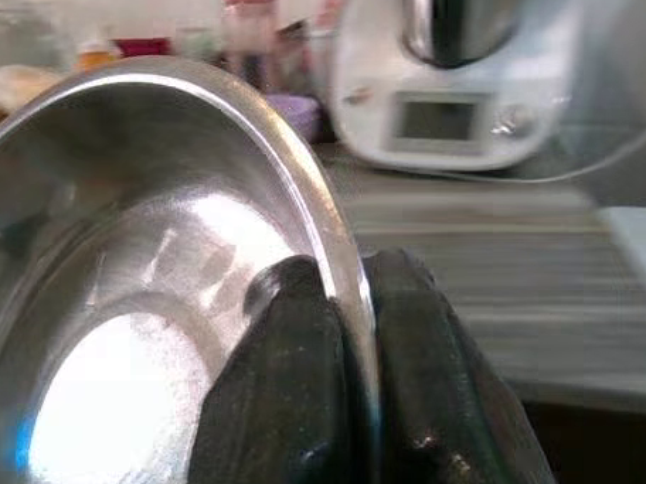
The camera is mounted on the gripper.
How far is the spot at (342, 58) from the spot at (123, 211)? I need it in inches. 24.6 inches.
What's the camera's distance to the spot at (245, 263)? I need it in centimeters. 13.1 centimeters.
